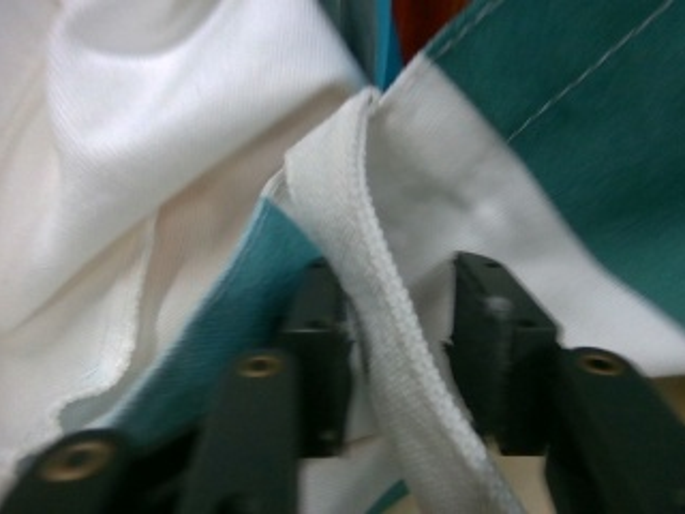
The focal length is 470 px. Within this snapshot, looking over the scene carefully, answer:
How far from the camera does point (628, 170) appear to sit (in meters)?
0.081

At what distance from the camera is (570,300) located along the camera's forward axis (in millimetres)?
89

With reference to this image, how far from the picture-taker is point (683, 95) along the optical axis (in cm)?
7.4

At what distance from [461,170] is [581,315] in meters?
0.037

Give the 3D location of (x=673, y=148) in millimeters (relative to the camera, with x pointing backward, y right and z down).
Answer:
(-79, 58, -19)

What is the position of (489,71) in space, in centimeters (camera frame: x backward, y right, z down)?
(-7.3, 2.4, -3.0)

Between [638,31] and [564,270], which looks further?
[564,270]

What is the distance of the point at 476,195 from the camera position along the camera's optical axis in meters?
0.085

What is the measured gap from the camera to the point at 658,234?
3.39 inches

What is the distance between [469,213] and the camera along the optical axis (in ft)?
0.285

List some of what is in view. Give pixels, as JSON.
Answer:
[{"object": "white strap", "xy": [382, 266]}]

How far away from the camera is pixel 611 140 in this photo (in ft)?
0.258

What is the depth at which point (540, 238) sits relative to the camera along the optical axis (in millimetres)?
89

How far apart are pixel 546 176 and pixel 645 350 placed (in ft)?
0.125

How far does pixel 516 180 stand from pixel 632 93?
0.90 inches

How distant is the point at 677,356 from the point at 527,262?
1.28 inches
